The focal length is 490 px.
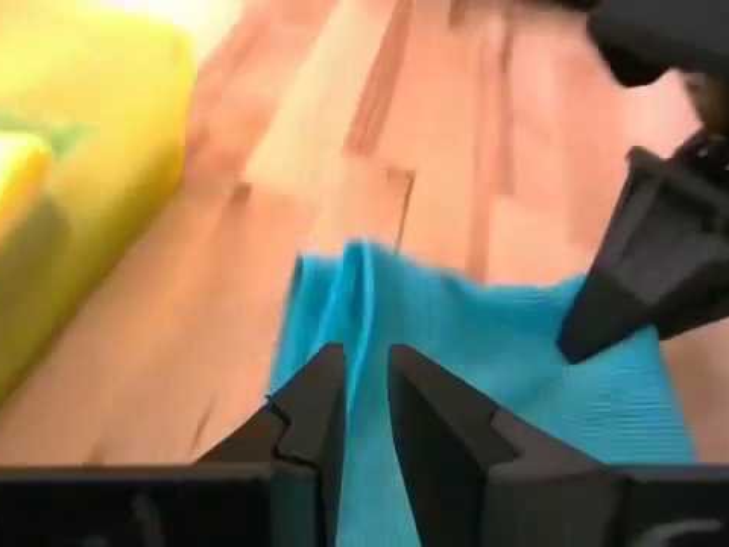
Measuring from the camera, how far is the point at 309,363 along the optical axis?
0.303ft

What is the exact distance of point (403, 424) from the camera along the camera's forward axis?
0.09 metres

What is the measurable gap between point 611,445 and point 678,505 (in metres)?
0.15

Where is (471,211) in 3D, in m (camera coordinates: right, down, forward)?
(0.055, -0.032, 0.264)

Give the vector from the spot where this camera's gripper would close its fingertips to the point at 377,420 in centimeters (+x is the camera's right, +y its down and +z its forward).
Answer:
(0.4, 3.3, 6.8)

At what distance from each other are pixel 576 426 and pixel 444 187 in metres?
0.14

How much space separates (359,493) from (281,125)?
200mm

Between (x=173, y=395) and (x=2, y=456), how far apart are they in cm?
5.6

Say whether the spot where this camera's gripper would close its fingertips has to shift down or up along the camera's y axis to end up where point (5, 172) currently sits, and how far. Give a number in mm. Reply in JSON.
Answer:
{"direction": "up", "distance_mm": 50}

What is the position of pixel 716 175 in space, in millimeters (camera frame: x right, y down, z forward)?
(106, -30, 158)

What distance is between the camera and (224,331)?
0.627 ft

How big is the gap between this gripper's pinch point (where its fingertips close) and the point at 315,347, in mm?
81

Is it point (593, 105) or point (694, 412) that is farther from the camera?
point (593, 105)

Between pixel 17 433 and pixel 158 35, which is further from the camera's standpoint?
pixel 158 35

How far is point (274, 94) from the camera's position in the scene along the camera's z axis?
0.966 ft

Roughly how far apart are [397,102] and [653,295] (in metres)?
0.20

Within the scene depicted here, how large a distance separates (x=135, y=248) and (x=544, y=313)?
0.568 feet

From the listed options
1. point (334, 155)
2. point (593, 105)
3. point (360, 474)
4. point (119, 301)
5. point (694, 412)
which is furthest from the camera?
point (593, 105)

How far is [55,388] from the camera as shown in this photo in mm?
163

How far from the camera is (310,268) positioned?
20.5 cm

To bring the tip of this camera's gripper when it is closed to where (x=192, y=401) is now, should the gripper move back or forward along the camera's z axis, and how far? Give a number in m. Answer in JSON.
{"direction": "forward", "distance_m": 0.062}

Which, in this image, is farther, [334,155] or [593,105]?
[593,105]

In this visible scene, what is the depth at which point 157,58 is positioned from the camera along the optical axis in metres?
0.20

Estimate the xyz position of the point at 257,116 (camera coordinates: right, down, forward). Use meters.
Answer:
(-0.062, -0.090, 0.278)

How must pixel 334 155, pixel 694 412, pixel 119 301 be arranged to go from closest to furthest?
pixel 119 301 < pixel 694 412 < pixel 334 155

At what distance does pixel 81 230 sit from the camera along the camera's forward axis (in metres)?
0.17

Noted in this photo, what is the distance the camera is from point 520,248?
0.25 metres
